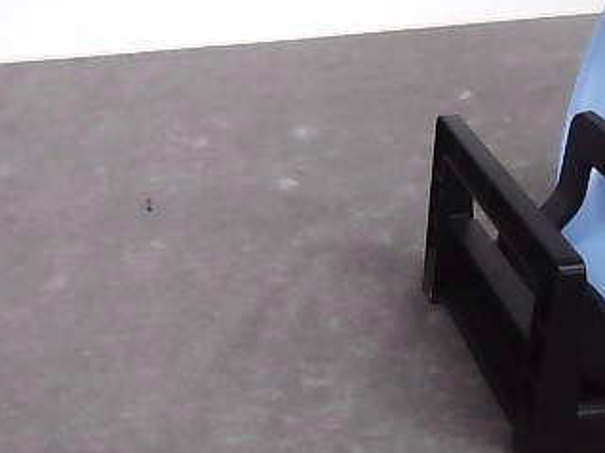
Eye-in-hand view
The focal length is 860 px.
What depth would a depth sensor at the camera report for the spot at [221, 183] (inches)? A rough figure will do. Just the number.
19
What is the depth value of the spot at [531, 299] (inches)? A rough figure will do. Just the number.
12
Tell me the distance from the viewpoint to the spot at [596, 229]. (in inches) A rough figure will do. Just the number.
14
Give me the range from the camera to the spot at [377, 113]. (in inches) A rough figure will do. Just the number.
23
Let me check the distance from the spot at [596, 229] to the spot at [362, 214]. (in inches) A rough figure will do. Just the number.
5
